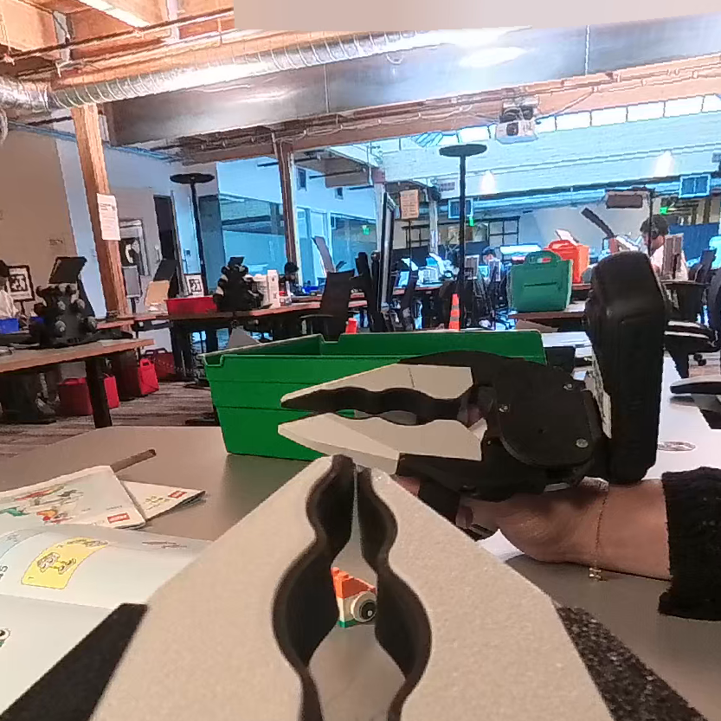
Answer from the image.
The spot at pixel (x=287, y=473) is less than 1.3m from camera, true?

yes

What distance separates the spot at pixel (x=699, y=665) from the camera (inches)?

about 10.9in

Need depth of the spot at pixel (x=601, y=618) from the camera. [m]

about 0.322m

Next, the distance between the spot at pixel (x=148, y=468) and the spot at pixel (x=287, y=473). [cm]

about 15.0cm

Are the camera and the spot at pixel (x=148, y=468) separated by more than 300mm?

yes

